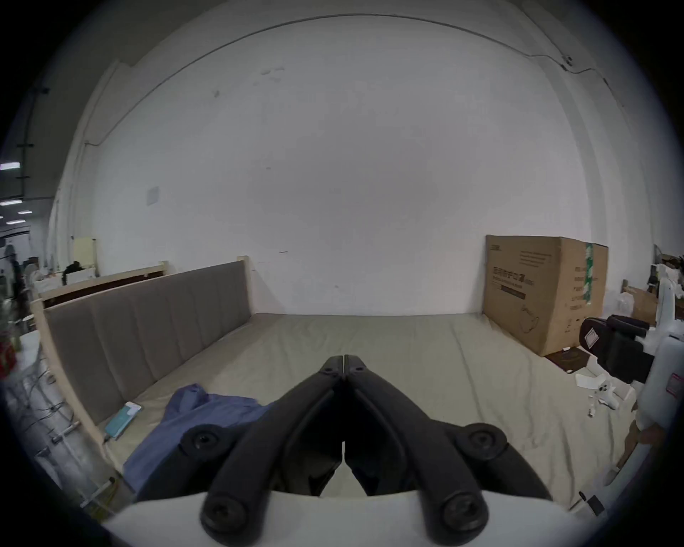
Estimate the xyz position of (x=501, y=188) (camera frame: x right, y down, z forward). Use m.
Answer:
(1.031, -0.560, 0.968)

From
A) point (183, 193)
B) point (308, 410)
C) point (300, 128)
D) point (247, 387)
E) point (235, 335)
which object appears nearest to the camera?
point (308, 410)

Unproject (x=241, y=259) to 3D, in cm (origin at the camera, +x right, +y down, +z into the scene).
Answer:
(-64.6, -10.0, 119.7)

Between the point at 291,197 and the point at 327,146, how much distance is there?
377 millimetres

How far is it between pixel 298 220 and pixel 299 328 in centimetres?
61.5

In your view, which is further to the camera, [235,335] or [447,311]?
[447,311]

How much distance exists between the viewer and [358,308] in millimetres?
1195

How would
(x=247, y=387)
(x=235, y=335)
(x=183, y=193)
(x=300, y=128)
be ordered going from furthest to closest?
(x=183, y=193)
(x=300, y=128)
(x=235, y=335)
(x=247, y=387)

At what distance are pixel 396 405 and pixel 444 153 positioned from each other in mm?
1344

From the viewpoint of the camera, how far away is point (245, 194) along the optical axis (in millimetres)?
1145

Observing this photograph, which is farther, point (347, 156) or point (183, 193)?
point (183, 193)

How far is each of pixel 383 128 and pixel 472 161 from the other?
1.951 ft

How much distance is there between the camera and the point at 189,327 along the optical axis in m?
0.68

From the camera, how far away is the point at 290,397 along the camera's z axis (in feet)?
0.23

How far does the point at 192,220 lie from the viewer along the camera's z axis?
1214mm

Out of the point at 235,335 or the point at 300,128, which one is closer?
the point at 235,335

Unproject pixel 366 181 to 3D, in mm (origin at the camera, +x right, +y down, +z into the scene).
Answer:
(138, -526, 1067)

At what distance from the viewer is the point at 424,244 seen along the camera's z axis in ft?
3.60

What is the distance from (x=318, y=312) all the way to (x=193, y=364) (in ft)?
2.52

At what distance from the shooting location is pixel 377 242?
1.12 metres

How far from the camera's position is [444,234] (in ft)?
3.52

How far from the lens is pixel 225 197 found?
116.0 cm

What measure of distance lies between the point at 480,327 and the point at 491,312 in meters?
0.19
